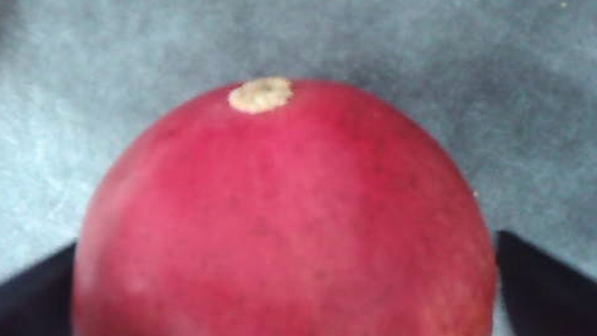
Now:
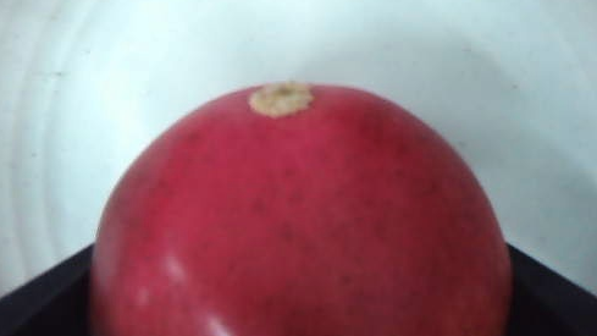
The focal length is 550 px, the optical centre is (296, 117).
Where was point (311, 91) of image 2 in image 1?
moved
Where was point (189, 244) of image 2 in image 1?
moved
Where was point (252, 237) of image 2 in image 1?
moved
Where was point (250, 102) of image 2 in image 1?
moved
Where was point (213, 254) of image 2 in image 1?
moved
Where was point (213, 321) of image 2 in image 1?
moved
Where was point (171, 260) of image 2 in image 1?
moved
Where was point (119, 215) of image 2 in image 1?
on the gripper
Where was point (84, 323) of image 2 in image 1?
on the gripper
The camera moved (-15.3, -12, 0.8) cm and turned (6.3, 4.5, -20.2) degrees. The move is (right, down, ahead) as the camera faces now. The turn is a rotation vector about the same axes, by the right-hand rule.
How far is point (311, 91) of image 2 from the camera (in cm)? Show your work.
Match in image 1: it moved, so can't triangulate
Estimated depth ≈ 9.6 cm
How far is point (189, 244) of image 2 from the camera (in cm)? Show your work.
Match in image 1: it moved, so can't triangulate
Estimated depth ≈ 7.6 cm
